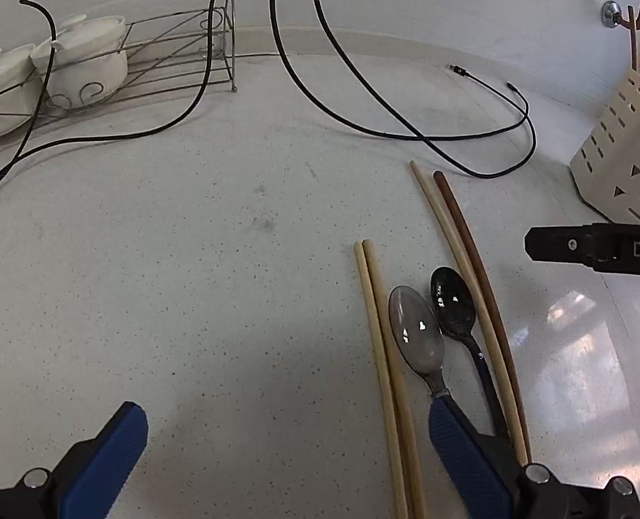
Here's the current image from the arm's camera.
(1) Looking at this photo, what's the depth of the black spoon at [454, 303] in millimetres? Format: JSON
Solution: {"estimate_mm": 192}
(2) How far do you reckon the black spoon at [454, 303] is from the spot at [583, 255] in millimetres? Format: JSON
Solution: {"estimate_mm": 82}
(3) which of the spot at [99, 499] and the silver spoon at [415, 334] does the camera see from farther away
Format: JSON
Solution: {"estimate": "silver spoon at [415, 334]"}
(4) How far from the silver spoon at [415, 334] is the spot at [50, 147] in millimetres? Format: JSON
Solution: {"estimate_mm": 343}
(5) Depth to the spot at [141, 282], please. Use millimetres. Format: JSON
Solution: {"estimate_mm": 183}
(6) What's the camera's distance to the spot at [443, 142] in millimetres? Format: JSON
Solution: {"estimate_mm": 310}
